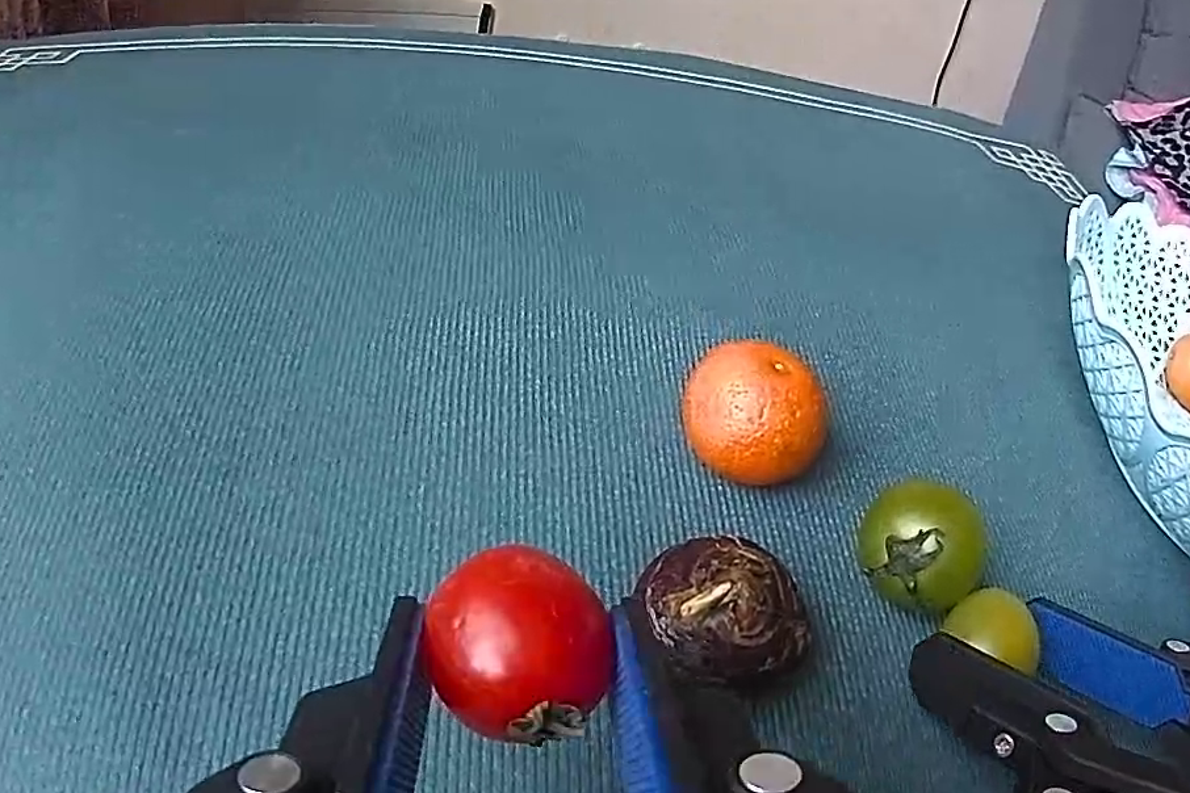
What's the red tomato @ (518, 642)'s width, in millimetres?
28 mm
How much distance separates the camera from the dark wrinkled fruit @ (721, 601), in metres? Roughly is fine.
0.16 m
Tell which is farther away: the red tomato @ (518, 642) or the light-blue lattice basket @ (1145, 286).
the light-blue lattice basket
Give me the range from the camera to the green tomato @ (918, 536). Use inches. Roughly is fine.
7 in
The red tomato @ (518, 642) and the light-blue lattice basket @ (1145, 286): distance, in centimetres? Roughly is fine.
36 cm
